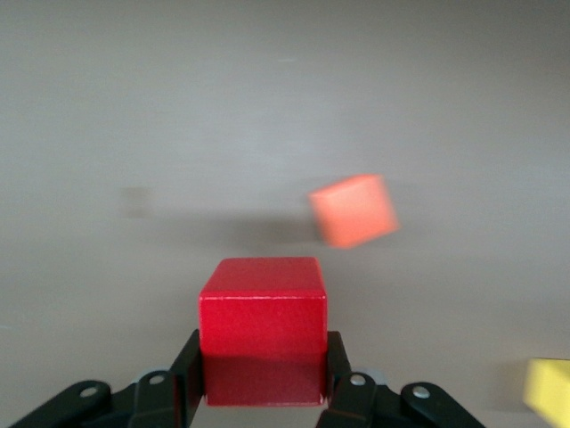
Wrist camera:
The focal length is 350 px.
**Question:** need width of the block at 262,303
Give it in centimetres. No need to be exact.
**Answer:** A gripper closing on the block at 262,303 needs an opening of about 5cm.

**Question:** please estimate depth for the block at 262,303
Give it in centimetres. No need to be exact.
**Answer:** The range from the camera to the block at 262,303 is 13cm.

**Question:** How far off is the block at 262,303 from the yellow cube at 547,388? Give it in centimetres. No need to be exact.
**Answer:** The direct distance between the yellow cube at 547,388 and the block at 262,303 works out to 36cm.

